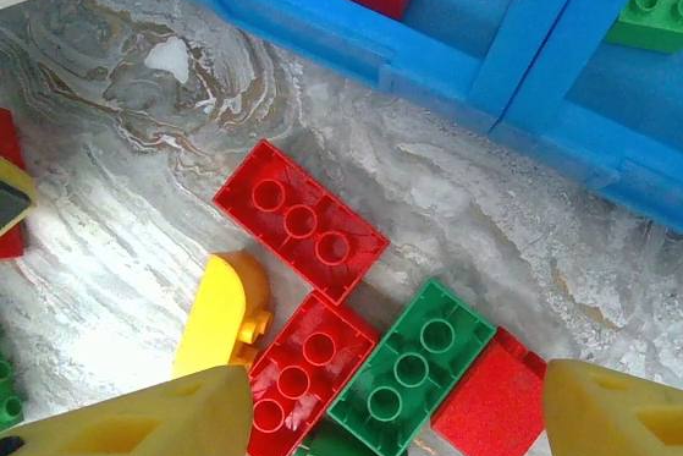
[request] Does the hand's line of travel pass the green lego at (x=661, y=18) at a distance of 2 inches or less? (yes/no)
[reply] no
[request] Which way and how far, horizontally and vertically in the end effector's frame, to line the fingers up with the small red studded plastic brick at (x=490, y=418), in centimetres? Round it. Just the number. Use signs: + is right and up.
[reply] 3, -7
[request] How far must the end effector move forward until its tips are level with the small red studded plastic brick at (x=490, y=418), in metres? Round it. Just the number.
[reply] 0.05
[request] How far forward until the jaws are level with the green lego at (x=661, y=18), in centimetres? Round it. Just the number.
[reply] 12
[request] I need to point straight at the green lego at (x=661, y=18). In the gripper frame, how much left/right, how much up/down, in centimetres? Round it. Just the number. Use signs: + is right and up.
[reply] 10, 6
